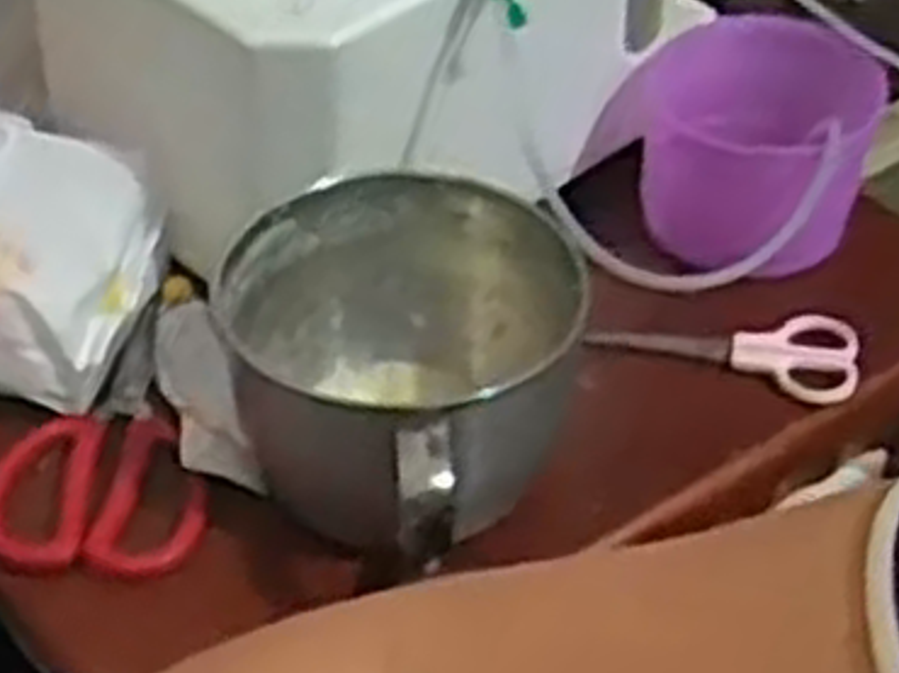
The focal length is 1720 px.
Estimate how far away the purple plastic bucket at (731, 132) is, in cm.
76.2
